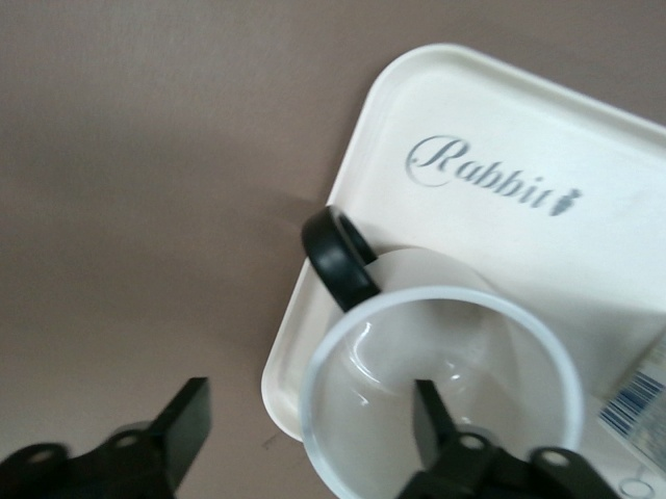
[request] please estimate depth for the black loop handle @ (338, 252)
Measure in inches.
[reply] 5.7 inches
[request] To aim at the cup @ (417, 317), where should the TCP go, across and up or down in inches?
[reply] right by 2.1 inches, up by 0.9 inches
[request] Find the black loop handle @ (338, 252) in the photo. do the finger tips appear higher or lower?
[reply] lower
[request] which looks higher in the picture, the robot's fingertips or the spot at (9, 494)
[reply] the robot's fingertips
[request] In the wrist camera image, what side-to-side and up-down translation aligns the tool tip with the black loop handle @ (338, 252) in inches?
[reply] right by 0.4 inches, up by 2.5 inches
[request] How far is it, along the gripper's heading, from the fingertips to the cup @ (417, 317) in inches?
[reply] 2.2 inches
